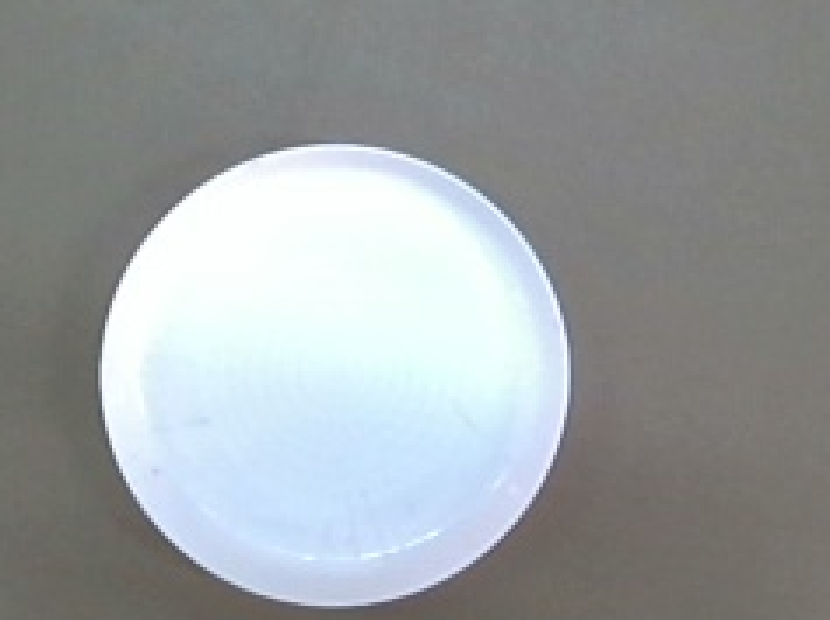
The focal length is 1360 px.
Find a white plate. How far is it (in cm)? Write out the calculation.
Location: (337, 338)
Edge pixels: (103, 374), (565, 374)
Size in pixels = 565 - 103 = 462 px
Physical size ≈ 18.4 cm
Distance = focal length · physical size / size in pixels = 1360 · 18.4 / 462 = 54.2 cm
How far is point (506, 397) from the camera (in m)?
0.553
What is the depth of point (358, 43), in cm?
53.9
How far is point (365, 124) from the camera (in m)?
0.543
